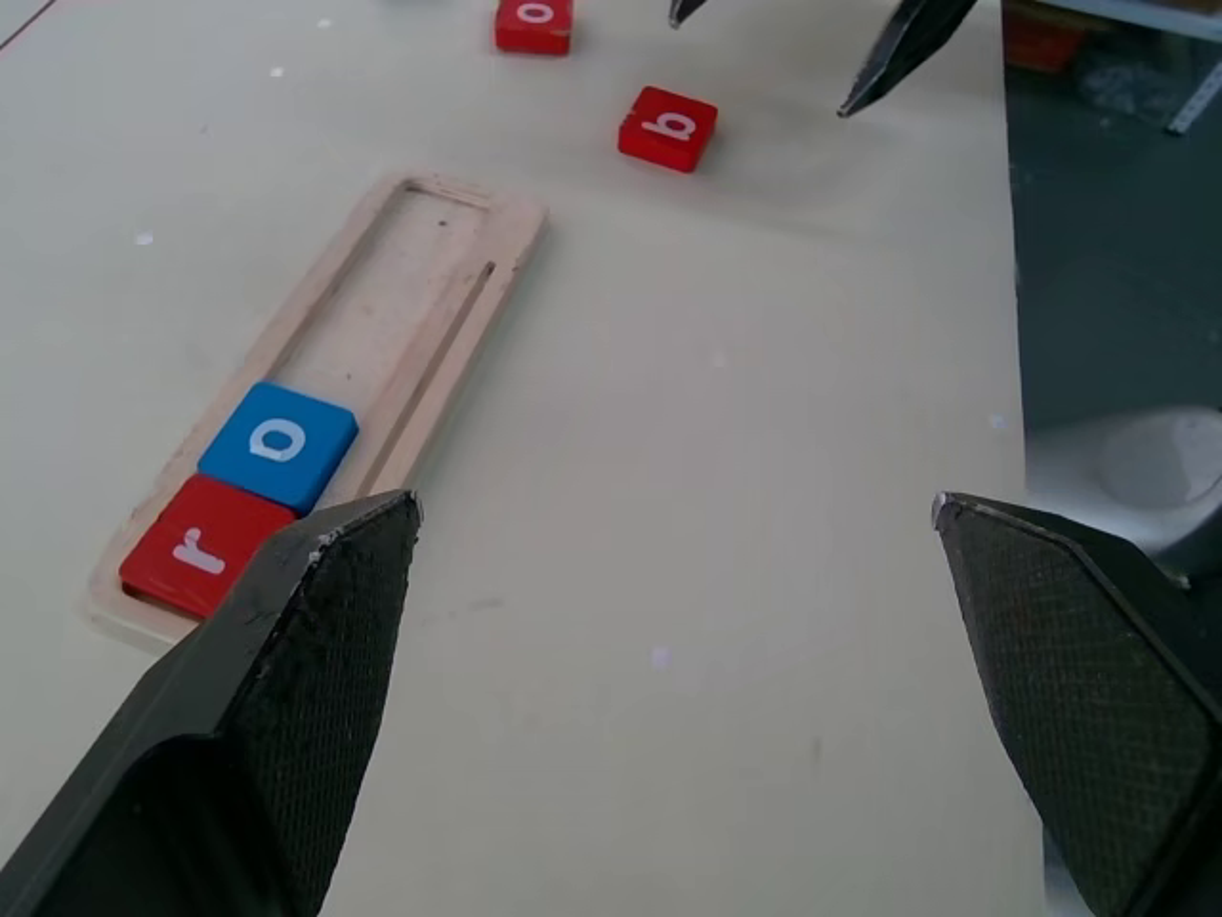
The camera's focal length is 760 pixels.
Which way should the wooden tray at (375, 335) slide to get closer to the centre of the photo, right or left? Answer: Right
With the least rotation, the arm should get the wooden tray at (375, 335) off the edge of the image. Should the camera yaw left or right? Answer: Right
